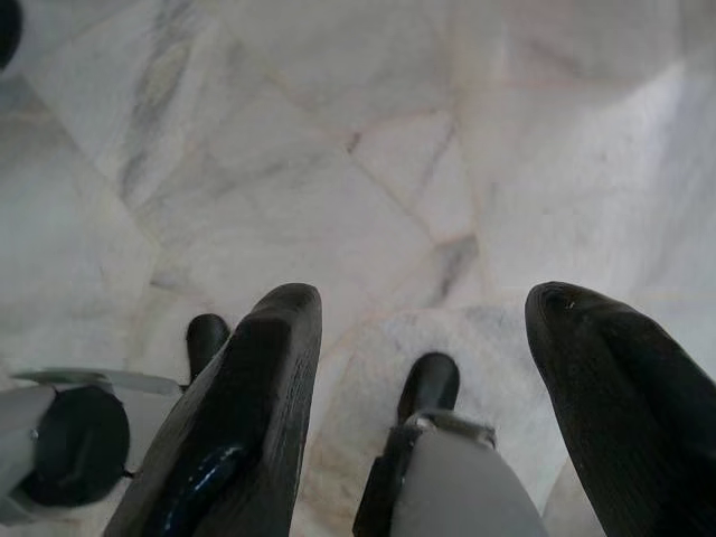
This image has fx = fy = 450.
(1) So how far away from us is the spot at pixel (148, 367) in this picture, in mm?
Solution: 707
(2) Find the distance between the spot at pixel (77, 405) and the camera. (Unit: mm)
Solution: 302
(3) Work out whether the spot at pixel (120, 158) or the spot at pixel (48, 477) is the more distant one.
Solution: spot at pixel (120, 158)
(4) Of the two, the spot at pixel (314, 173) and the spot at pixel (613, 317), which is closest to the camera?
Solution: spot at pixel (613, 317)
(5) What's the range from the camera to the spot at pixel (286, 288), in mm?
Solution: 93
